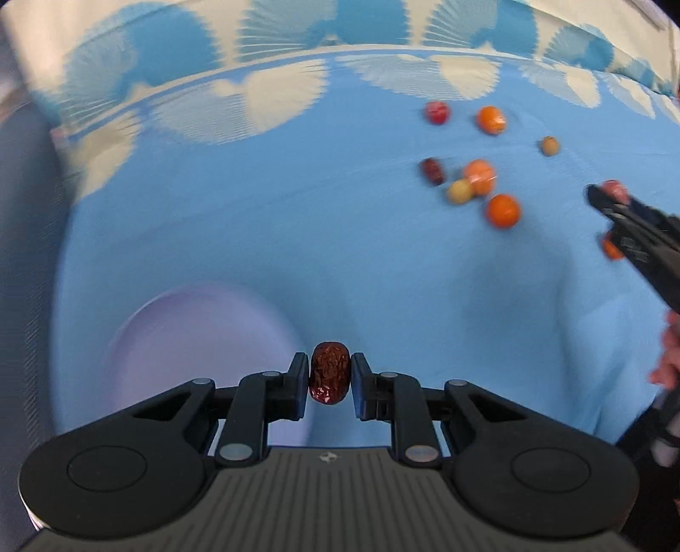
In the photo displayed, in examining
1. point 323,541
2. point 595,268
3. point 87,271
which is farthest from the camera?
point 87,271

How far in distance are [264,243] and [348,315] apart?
10.9 cm

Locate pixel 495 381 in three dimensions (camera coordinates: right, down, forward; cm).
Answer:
(14.2, 8.4, 23.7)

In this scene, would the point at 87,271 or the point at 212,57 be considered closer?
the point at 87,271

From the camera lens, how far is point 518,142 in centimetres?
33.5

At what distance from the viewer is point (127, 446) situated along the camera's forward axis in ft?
0.173

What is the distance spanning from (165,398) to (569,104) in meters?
0.654

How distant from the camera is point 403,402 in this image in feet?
0.275

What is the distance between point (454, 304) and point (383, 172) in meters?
0.161

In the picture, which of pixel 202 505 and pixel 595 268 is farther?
pixel 595 268

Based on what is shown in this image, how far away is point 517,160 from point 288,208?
28.8cm

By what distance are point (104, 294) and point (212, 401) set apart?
0.304 meters

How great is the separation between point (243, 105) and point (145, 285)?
0.280 metres

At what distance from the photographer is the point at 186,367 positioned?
0.836ft

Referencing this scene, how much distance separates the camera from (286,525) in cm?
4.0

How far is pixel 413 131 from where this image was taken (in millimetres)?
348

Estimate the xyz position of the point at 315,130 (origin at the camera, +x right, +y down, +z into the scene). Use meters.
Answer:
(-0.019, -0.188, 0.357)

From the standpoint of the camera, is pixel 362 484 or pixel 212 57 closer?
pixel 362 484

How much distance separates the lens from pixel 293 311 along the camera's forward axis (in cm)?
27.6

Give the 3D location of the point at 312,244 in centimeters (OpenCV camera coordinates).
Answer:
(-1.8, -3.8, 30.0)

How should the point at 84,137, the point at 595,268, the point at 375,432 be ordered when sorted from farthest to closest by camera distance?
1. the point at 84,137
2. the point at 595,268
3. the point at 375,432

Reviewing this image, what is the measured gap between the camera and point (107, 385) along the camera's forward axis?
0.766 feet

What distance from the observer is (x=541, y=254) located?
0.276 meters
